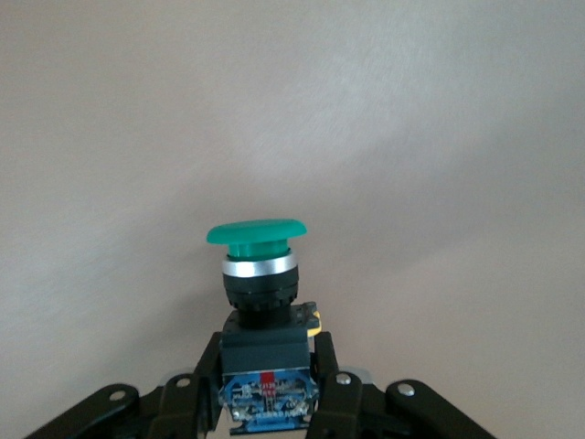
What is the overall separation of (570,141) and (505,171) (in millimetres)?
46

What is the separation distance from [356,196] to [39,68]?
0.220m

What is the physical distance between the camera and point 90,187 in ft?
0.776

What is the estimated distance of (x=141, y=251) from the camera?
0.244 metres

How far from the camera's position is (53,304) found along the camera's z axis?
25.0cm

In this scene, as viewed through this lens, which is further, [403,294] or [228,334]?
[403,294]

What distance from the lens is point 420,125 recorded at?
23.0 cm

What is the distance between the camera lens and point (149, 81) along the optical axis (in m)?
0.225

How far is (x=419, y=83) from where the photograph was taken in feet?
0.741

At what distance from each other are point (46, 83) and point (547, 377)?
1.329 feet

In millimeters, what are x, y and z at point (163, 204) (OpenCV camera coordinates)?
(-89, -11, 239)

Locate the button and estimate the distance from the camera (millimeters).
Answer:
(260, 302), 135 millimeters

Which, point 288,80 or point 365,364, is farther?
point 365,364

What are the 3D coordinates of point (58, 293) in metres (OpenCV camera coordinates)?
(-0.168, 0.051, 0.249)

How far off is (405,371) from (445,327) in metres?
0.044

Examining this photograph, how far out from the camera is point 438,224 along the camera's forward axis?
242 millimetres

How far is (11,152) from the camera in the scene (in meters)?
0.232

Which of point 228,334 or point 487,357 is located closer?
point 228,334
